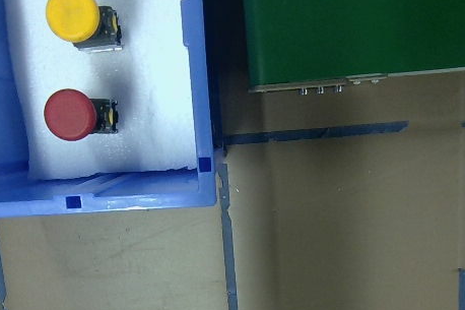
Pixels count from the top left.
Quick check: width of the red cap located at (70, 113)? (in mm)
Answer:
37 millimetres.
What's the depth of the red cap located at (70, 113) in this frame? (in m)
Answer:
0.351 metres.
